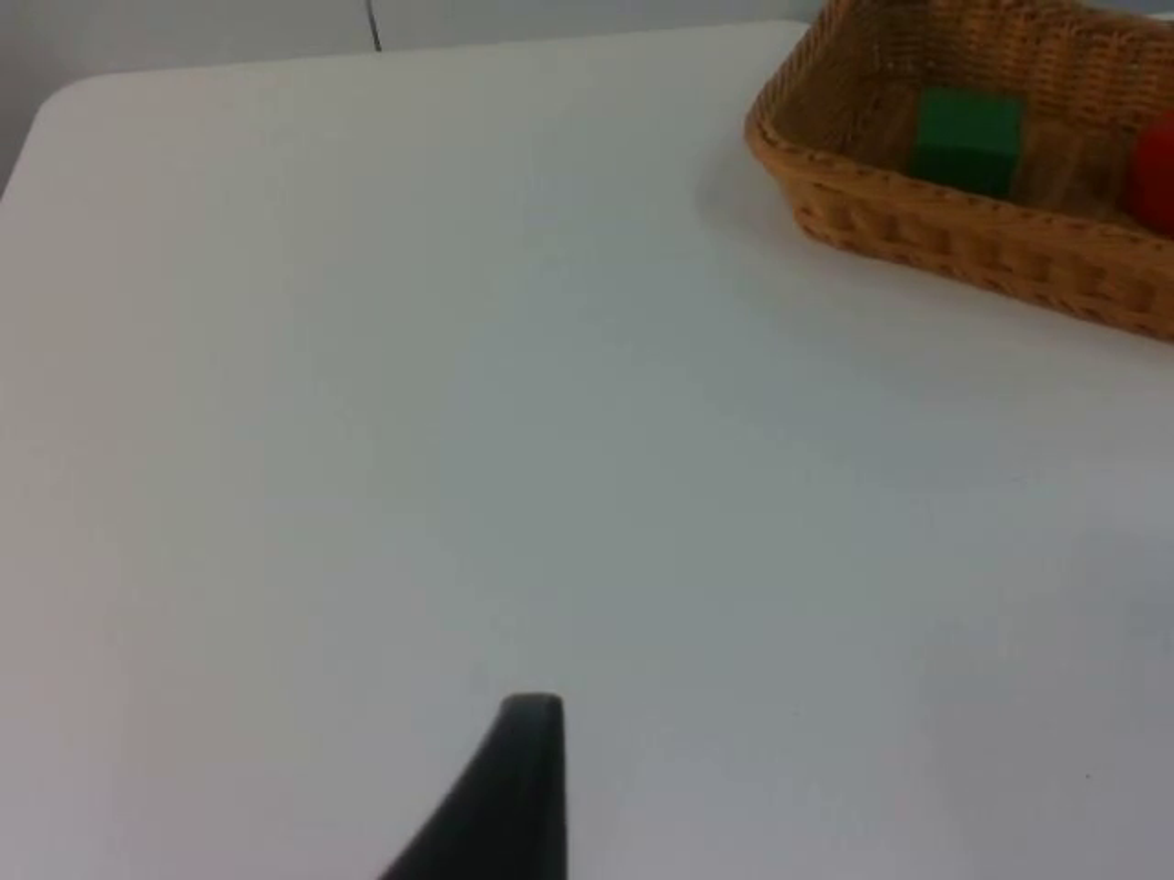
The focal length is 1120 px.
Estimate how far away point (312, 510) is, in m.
0.499
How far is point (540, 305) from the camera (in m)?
0.578
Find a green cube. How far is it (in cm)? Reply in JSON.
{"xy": [967, 138], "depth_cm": 54.7}
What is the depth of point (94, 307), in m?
0.590
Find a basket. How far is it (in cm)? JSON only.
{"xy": [956, 231], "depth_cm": 53.7}
